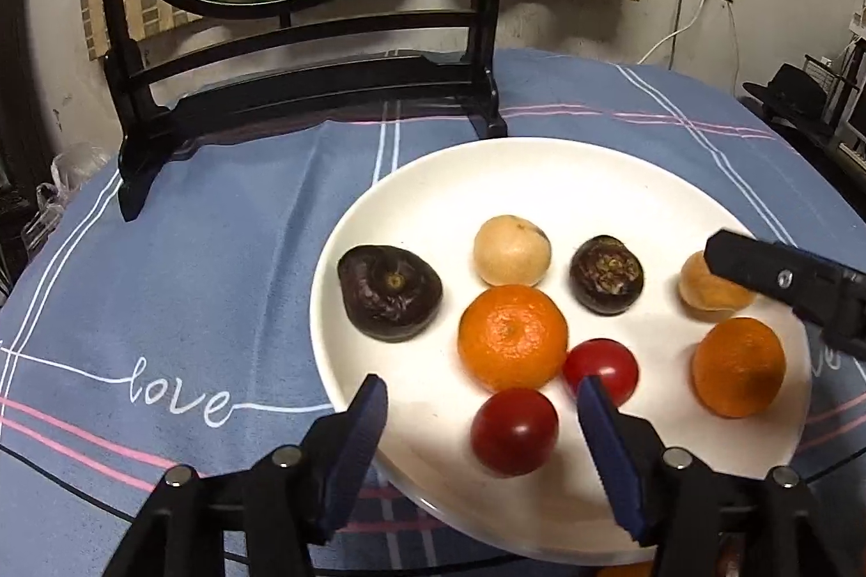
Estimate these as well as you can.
Q1. From the camera's viewpoint, does the black stand at pixel (x=351, y=74) sit closer or farther than the dark purple fruit at pixel (x=390, y=287)? Return JSON.
A1. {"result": "farther"}

Q2. Image question: is the dark purple fruit at pixel (x=390, y=287) up or down from the black stand at pixel (x=351, y=74)? Return JSON.
A2. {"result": "down"}

Q3. In the robot's view, is the dark purple fruit at pixel (x=390, y=287) narrower than 7.3 cm? Return JSON.
A3. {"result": true}

Q4. To place the white plate at pixel (x=578, y=190) at the dark purple fruit at pixel (x=390, y=287), which direction across the image would it travel, left or right? Return JSON.
A4. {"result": "left"}

Q5. For a robot that picked up the black stand at pixel (x=351, y=74), which way would it carry it to reach the white plate at pixel (x=578, y=190), left or right in the frame? Return JSON.
A5. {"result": "right"}

